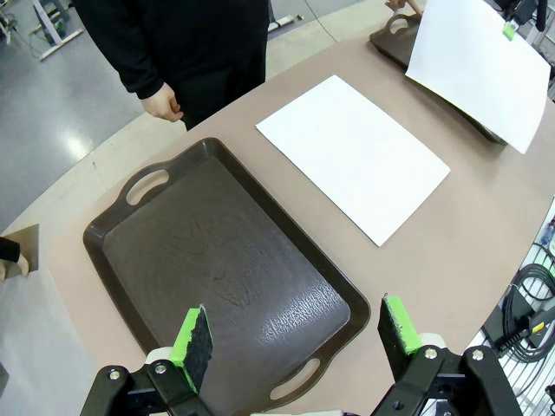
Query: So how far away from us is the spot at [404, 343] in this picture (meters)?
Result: Approximately 0.099 m
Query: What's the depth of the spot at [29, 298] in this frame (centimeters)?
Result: Approximately 129.2 cm
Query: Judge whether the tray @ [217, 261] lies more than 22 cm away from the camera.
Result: Yes
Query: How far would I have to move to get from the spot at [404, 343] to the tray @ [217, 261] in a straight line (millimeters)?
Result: Approximately 381 mm
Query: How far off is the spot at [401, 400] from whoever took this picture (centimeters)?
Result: Approximately 7.0 cm
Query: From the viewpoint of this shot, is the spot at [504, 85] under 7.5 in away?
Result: No
